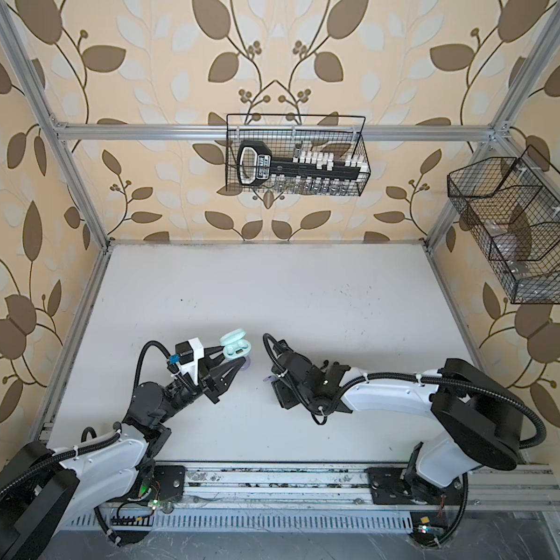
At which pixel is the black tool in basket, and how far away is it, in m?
(256, 164), 0.848 m
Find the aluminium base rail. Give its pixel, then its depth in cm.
(278, 498), 74.2 cm
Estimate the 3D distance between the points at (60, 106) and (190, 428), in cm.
91.9
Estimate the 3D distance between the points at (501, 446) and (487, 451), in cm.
1.7
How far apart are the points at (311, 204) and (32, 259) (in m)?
0.831
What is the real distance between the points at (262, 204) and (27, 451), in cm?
90.0
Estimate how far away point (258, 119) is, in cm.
92.1
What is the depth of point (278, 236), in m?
1.249
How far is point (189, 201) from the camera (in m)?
1.133
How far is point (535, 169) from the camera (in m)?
0.803
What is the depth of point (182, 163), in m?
1.019
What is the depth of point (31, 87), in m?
0.835
